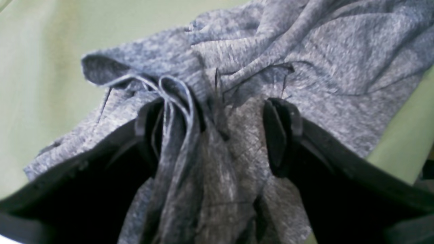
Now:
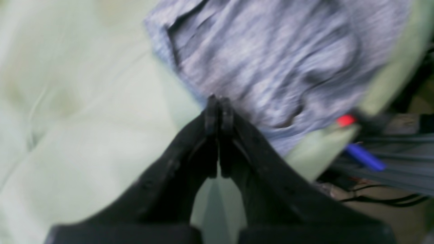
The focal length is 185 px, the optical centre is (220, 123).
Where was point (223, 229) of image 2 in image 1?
out of view
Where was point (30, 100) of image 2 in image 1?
out of view
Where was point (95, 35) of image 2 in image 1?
[33, 136]
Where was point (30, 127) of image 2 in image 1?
out of view
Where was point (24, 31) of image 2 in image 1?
out of view
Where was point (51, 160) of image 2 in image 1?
out of view
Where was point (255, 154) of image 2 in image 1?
on the gripper
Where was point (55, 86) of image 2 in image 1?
out of view
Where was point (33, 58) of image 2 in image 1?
out of view
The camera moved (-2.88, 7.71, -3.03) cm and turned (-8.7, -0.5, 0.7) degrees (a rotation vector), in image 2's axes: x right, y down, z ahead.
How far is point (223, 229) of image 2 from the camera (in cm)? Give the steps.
In image 1: out of view, so can't triangulate
Estimated depth ≈ 17.2 cm
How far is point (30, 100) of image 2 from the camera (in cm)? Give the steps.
In image 1: out of view, so can't triangulate
Estimated depth ≈ 17.2 cm
